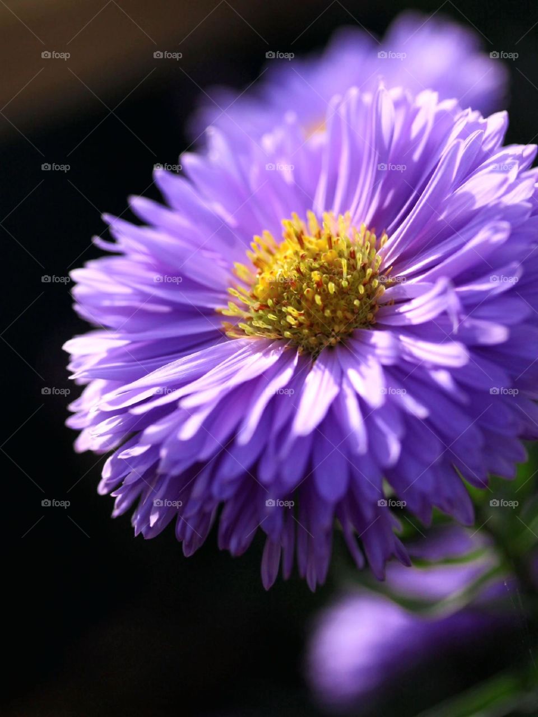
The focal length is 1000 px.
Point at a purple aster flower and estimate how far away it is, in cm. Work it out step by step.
Pixel: (363, 69)
Edge pixels: (196, 115), (497, 59)
Size in the image = √((497 − 196)² + (115 − 59)²) = 306 px
Real size ≈ 3.2 cm
Depth = focal length × real size ÷ size in the image = 1000 × 3.2 ÷ 306 = 10.5 cm
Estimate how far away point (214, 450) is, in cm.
6.4
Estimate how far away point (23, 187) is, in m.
0.09
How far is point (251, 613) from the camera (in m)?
0.10
